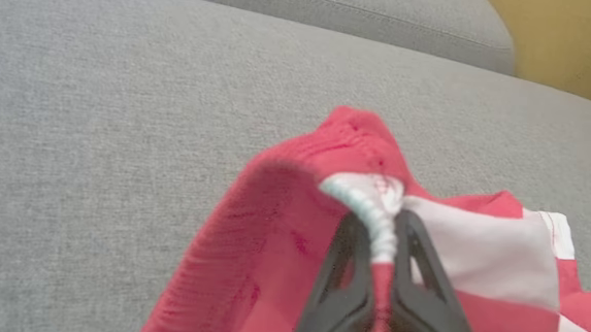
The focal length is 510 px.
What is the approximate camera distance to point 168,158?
23.1 centimetres

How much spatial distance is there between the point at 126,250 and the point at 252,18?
0.781ft

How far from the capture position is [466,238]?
0.11m

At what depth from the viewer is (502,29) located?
70.2 cm

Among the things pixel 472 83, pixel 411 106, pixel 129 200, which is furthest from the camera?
pixel 472 83

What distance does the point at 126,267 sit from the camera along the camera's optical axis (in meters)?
0.19

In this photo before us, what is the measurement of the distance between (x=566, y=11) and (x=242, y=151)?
62.8 cm

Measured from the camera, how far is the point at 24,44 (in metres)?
0.26

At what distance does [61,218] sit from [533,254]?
0.528 feet

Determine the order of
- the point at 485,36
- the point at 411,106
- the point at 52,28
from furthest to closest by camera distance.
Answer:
the point at 485,36 → the point at 411,106 → the point at 52,28

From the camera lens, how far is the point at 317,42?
1.254 feet

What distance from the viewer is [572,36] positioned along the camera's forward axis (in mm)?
668

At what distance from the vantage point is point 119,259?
0.19m

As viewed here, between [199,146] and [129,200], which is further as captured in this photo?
[199,146]

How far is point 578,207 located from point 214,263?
0.30 m

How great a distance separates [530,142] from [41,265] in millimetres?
335

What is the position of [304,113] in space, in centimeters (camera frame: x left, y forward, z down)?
(-0.6, 28.9, -2.9)

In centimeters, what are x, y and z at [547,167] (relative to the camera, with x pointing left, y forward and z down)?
(-18.8, 35.5, 0.1)

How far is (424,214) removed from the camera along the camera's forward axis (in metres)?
0.11

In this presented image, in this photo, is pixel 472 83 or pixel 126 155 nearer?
pixel 126 155

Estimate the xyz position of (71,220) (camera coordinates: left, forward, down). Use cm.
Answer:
(7.9, 19.5, 2.0)

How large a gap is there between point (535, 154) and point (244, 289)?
1.008 feet
